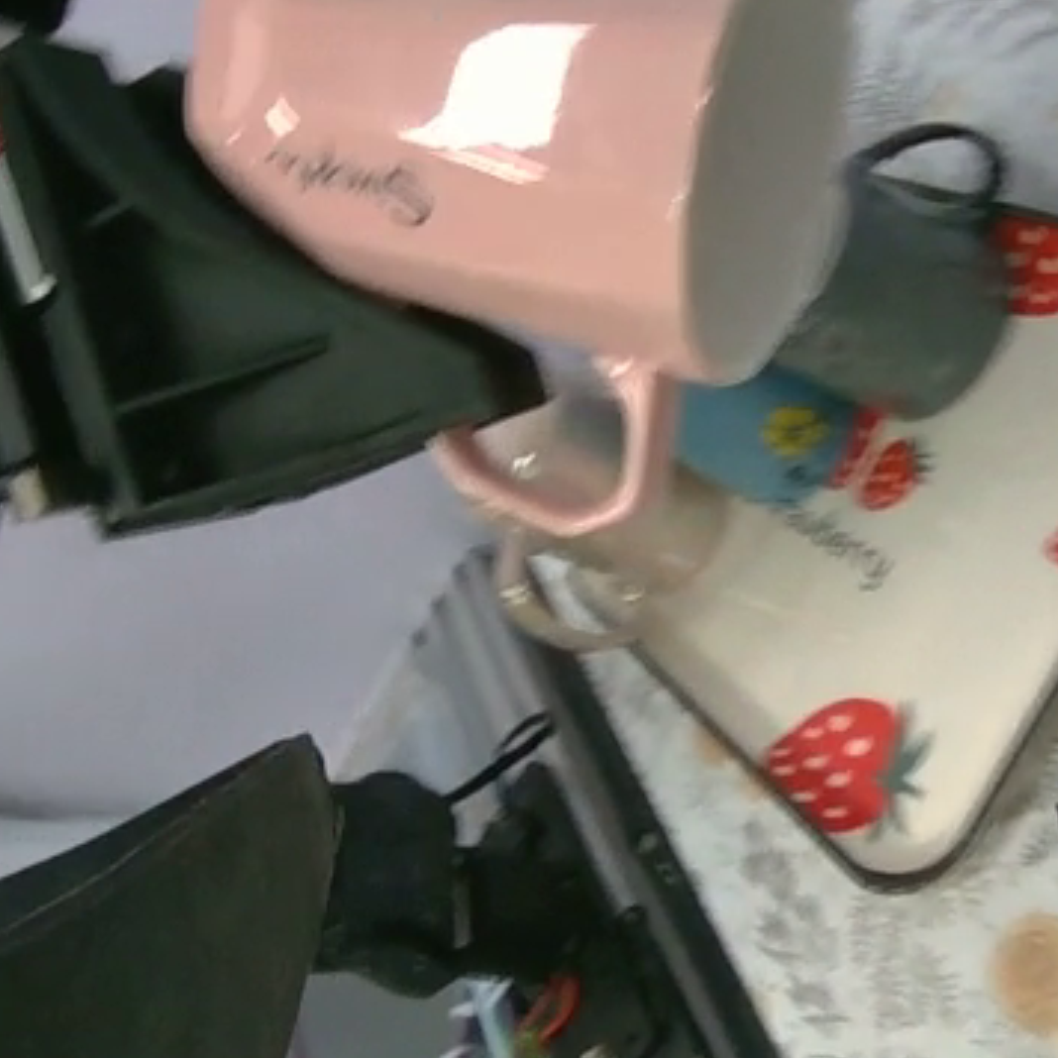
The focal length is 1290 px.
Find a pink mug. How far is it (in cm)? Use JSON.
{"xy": [521, 75], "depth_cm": 20.2}
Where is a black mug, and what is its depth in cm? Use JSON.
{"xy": [899, 328], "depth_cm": 51.5}
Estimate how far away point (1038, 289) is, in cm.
53.0
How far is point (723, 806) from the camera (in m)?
0.59
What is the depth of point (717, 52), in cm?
19.2
